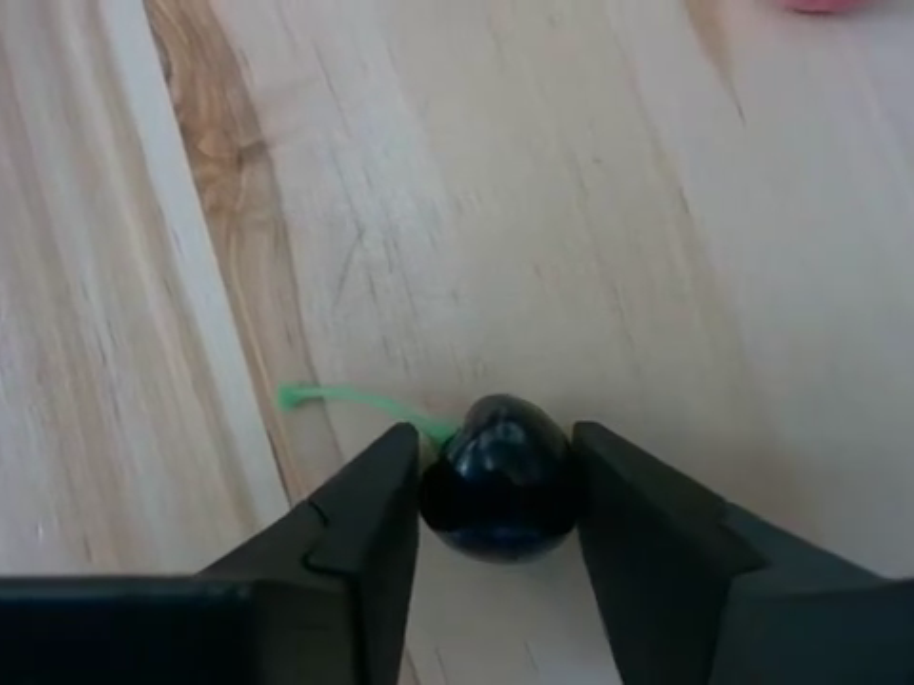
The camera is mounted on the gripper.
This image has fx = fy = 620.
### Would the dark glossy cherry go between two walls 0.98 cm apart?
Nope

